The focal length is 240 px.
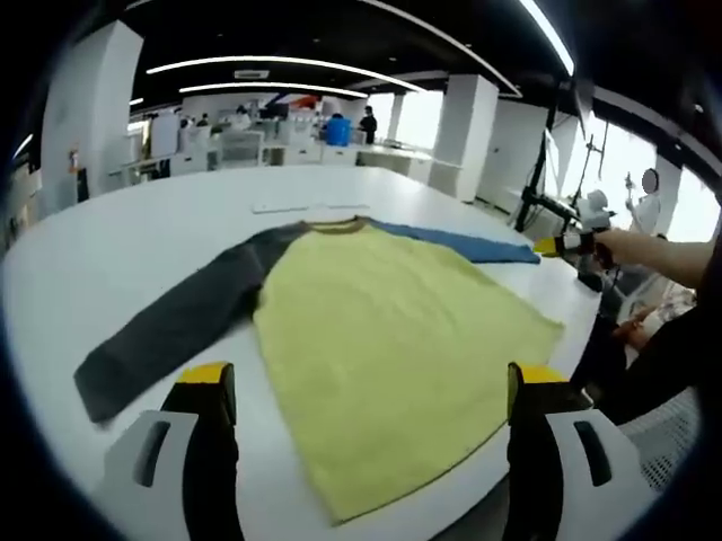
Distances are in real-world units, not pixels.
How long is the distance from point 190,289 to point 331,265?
7.65 inches

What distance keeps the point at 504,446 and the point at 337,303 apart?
8.95 inches

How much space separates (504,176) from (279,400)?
5.03 meters

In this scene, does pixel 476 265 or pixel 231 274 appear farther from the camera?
pixel 476 265

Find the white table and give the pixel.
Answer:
(137, 227)

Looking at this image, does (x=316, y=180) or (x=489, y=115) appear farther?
(x=489, y=115)

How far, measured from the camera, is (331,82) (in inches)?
195.17

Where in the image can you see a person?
[649,191]

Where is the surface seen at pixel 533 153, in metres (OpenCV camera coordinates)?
(3.025, -2.083, 3.341)

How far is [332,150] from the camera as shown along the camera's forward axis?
7.465 feet

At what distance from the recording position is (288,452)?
4.76 inches

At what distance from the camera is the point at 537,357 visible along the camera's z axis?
0.22 metres

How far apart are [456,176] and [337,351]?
4.12m

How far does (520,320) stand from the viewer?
0.931ft

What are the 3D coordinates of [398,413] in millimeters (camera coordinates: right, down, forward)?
(22, 117, 163)

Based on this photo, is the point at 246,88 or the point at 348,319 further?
the point at 246,88

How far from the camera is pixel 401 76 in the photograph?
4.00 metres

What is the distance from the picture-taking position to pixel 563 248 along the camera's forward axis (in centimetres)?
31.4

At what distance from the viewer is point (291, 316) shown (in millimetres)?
236
